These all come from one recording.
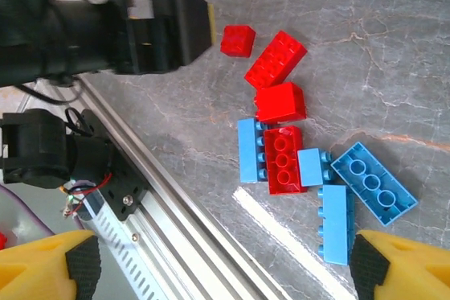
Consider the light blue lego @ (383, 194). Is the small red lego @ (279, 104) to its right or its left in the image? left
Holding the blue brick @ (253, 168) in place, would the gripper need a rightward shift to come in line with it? yep
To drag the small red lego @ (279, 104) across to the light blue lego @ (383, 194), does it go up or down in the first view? down
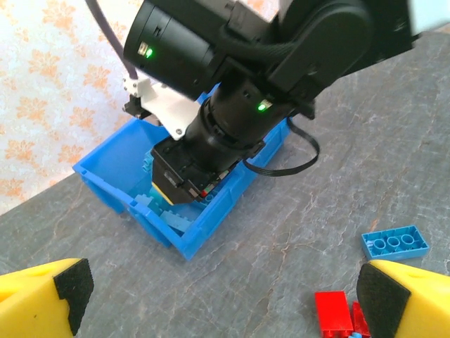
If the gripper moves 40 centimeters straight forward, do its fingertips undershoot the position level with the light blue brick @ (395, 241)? nope
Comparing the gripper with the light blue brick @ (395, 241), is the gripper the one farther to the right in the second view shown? nope
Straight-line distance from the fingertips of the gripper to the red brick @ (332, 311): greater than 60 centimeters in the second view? nope
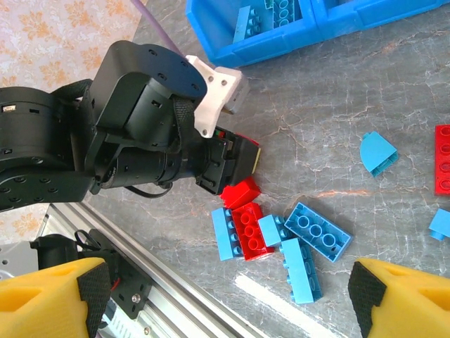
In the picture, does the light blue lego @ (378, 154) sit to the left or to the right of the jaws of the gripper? right
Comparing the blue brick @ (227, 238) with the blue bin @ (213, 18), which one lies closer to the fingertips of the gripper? blue brick
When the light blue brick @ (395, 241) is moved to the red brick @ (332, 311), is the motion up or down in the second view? down
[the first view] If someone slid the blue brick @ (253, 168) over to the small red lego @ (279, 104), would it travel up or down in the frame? up
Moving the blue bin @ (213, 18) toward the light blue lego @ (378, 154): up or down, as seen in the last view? down
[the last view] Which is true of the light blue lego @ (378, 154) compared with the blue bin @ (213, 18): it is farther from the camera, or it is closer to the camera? closer
